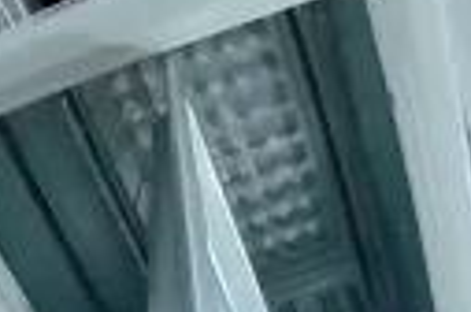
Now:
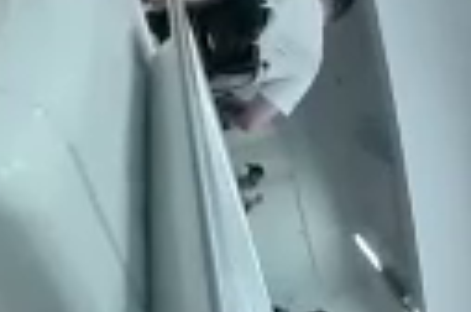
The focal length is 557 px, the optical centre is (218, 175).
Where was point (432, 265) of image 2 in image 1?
out of view
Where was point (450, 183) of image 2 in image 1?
out of view
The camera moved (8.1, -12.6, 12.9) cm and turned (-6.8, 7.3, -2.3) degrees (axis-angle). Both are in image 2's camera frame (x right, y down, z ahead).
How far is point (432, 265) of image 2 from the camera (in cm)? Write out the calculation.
In image 1: out of view, so can't triangulate
Estimated depth ≈ 381.3 cm
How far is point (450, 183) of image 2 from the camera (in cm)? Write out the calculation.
In image 1: out of view, so can't triangulate
Estimated depth ≈ 361.1 cm
